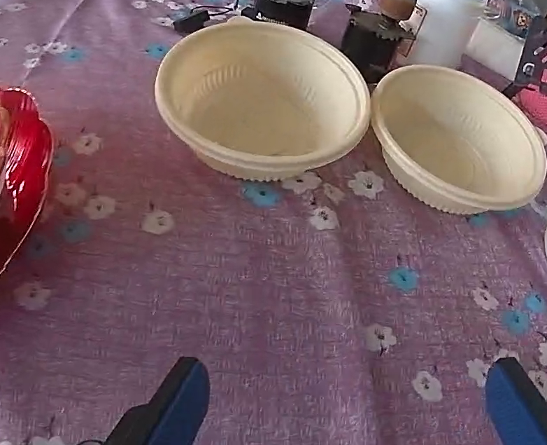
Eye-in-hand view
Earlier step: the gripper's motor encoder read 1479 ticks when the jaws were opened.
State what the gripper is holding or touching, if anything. The gripper does not appear to be holding anything.
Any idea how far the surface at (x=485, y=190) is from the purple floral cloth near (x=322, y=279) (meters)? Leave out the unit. 0.170
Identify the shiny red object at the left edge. A red dish with a scalloped rim
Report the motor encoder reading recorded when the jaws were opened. 1479 ticks
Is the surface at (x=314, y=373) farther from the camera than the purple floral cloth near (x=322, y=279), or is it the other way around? purple floral cloth near (x=322, y=279)
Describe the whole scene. Two empty cream-colored bowls sit near the back of a surface covered with a purple cloth patterned with white and blue flowers. Part of a shiny red dish shows at the left edge, and some dark and pale objects are clustered behind the bowls. Two dark gripper tips reach in from the bottom corners.
